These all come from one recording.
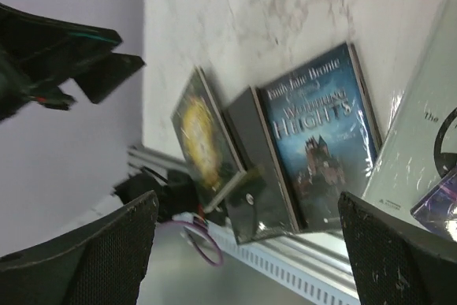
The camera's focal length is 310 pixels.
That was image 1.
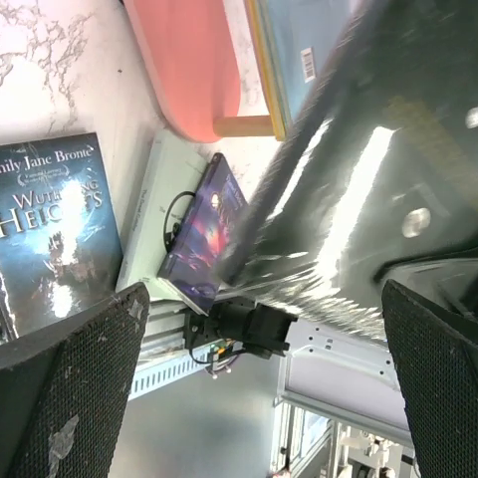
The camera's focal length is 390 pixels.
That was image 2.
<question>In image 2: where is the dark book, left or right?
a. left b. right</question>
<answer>a. left</answer>
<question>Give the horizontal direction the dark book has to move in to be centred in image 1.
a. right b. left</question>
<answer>b. left</answer>
